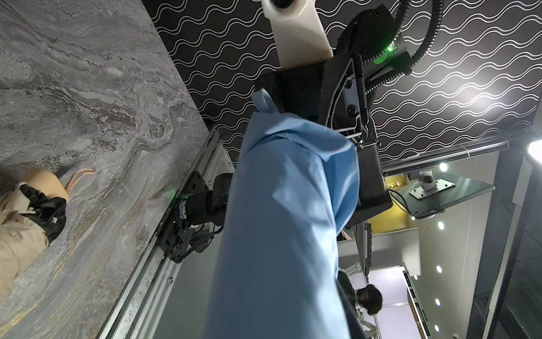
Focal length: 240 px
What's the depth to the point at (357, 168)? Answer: The point at (357, 168) lies at roughly 10.7cm from the camera.
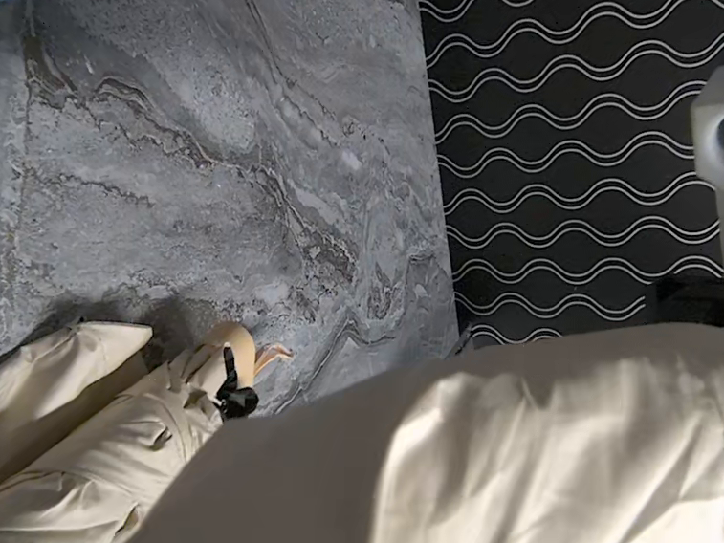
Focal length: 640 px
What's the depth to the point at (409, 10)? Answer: The point at (409, 10) lies at roughly 66.1cm from the camera.
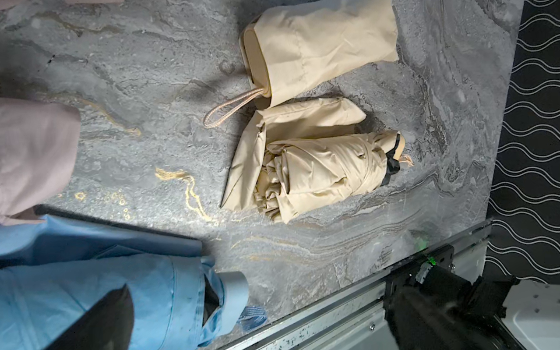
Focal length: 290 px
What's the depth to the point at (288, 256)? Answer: The point at (288, 256) lies at roughly 32.7cm from the camera.
